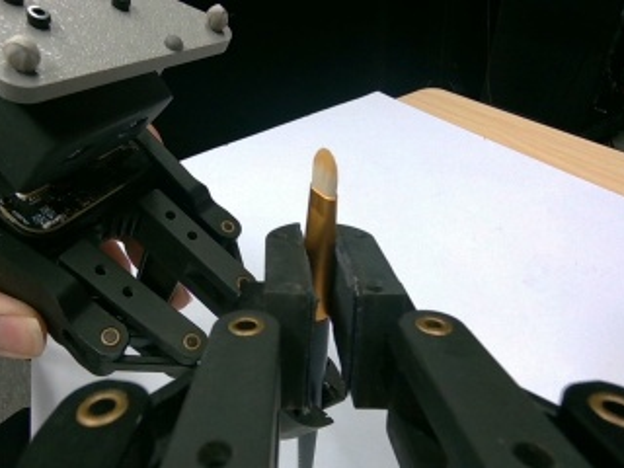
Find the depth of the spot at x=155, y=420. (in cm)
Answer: 5.8 centimetres.
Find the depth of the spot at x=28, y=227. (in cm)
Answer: 12.7 centimetres.
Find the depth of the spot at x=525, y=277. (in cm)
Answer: 32.6 centimetres.
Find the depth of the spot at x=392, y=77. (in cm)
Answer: 166.2 centimetres.
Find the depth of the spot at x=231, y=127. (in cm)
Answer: 130.7 centimetres.
